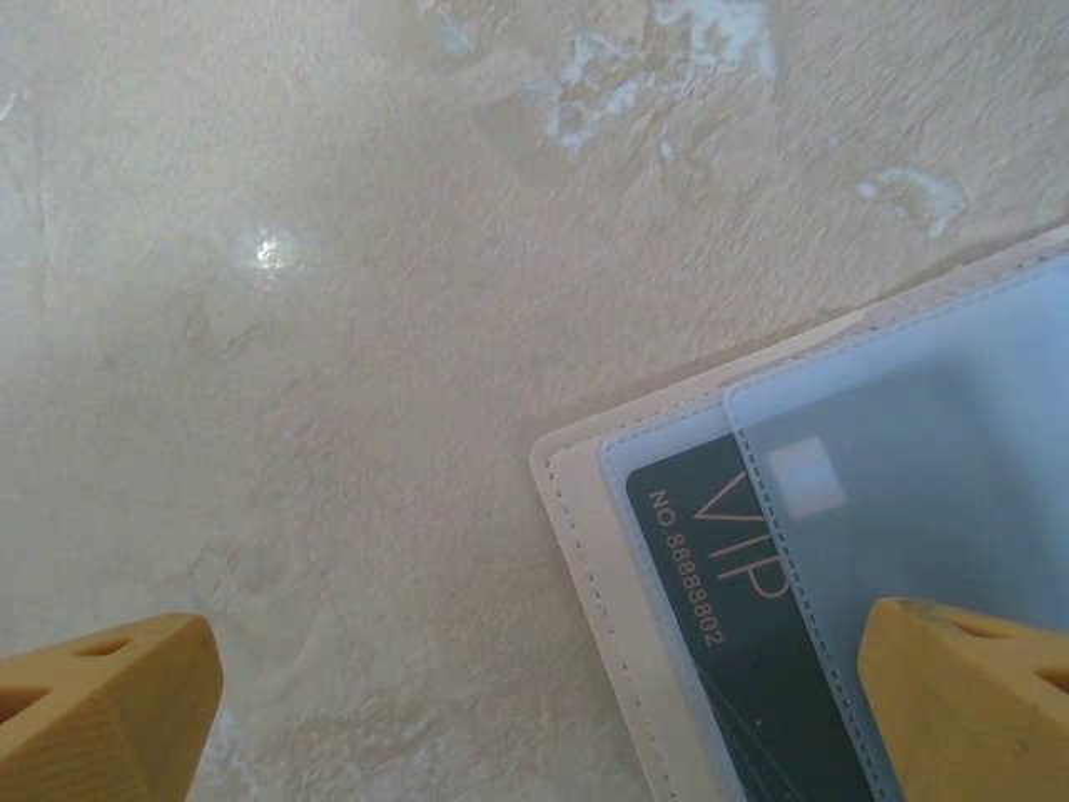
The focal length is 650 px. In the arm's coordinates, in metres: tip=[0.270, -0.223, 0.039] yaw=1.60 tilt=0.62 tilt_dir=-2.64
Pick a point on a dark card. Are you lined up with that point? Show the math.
Dark card: at (695, 505)
Going straight down, the gripper lands at: (574, 600)
Gap right in the image ~ 0.022 m
Gap up in the image ~ 0.017 m
Image right, in the arm's axes = (cos(yaw), sin(yaw)) = (cos(1.60), sin(1.60)) = (-0.029, 1.000)
Image up, in the arm's axes = (-sin(yaw), cos(yaw)) = (-1.000, -0.029)
Move = gap right * image right + gap up * image up = 0.022 * (-0.029, 1.000) + 0.017 * (-1.000, -0.029) = (-0.018, 0.022) m
Target = tip + move = (0.270, -0.223) + (-0.018, 0.022) = (0.252, -0.201) m
Length of the move = sqrt((-0.018)**2 + 0.022**2) = 0.028 m
Lined up (within 0.02 m)? 0.028 >= 0.02, so no
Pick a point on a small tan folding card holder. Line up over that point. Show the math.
Small tan folding card holder: at (877, 455)
Going straight down, the gripper lands at: (574, 600)
Gap right in the image ~ 0.049 m
Gap up in the image ~ 0.026 m
Image right, in the arm's axes = (cos(yaw), sin(yaw)) = (cos(1.60), sin(1.60)) = (-0.029, 1.000)
Image up, in the arm's axes = (-sin(yaw), cos(yaw)) = (-1.000, -0.029)
Move = gap right * image right + gap up * image up = 0.049 * (-0.029, 1.000) + 0.026 * (-1.000, -0.029) = (-0.027, 0.048) m
Target = tip + move = (0.270, -0.223) + (-0.027, 0.048) = (0.243, -0.175) m
Length of the move = sqrt((-0.027)**2 + 0.048**2) = 0.055 m
Already lined up (within 0.02 m)? 0.055 >= 0.02, so no
